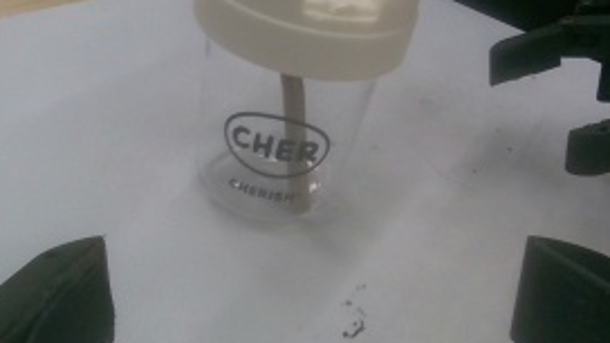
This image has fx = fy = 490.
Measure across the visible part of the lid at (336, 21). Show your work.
Real size ≈ 7.6 cm
Edges: (198, 21), (416, 21)
Apparent size = 416 - 198 = 218 px
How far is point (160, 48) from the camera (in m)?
0.333
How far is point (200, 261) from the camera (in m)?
0.213
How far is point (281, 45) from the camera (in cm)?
15.8
